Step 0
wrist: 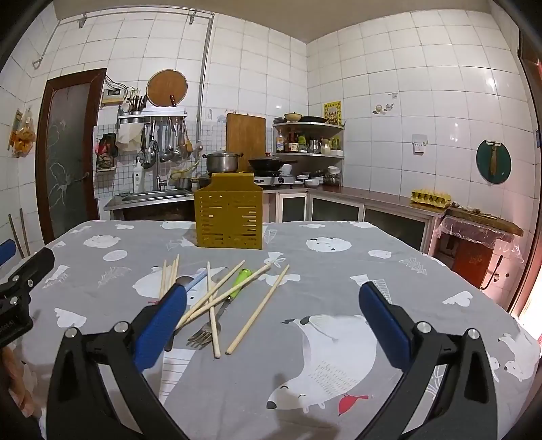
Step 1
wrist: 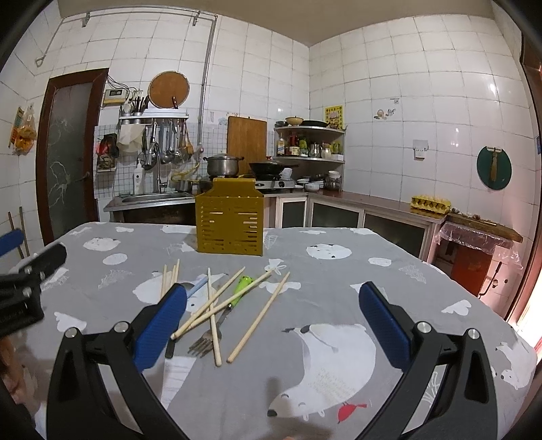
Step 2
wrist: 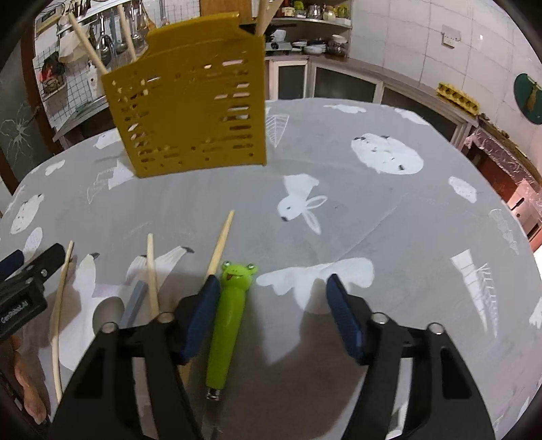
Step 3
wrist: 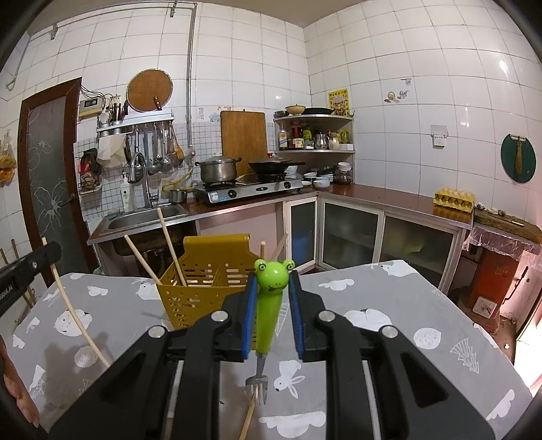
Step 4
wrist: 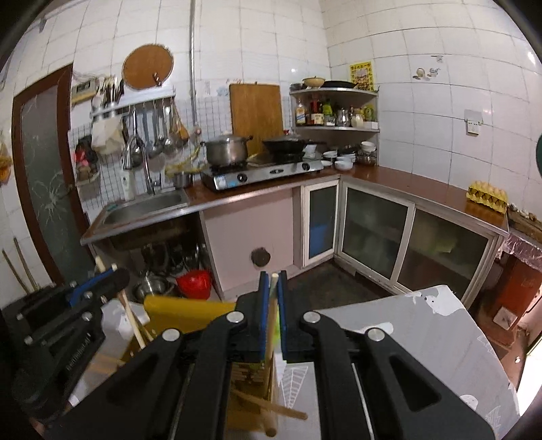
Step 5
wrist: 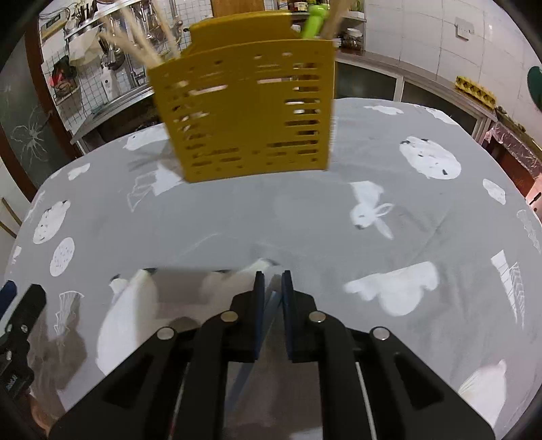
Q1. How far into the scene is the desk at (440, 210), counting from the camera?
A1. about 16.0 cm

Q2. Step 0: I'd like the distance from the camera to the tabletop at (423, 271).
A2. about 33.5 cm

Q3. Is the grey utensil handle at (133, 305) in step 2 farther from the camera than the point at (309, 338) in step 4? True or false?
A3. true

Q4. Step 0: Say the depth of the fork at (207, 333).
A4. about 20.8 cm

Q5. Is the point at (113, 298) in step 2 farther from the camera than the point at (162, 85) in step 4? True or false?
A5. false

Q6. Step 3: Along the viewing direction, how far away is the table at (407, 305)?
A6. about 33.7 cm

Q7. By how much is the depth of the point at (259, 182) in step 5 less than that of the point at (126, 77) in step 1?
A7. 90.7 cm

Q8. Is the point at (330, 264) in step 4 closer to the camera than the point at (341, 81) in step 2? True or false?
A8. false

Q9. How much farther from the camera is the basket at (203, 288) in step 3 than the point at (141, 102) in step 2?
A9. 10.9 cm

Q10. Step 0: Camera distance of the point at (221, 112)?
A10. about 172.8 cm

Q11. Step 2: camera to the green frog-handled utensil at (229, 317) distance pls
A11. about 10.8 cm

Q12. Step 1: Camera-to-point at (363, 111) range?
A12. about 174.2 cm

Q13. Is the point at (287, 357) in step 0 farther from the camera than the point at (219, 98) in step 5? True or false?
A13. true

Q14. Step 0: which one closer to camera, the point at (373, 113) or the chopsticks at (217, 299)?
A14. the chopsticks at (217, 299)

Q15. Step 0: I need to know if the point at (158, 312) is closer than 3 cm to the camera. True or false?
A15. false

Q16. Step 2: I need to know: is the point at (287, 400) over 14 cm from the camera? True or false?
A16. false

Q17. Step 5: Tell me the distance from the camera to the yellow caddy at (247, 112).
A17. about 15.6 cm

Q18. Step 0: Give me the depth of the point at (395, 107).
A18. about 144.3 cm

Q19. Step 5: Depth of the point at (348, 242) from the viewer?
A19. about 15.2 cm

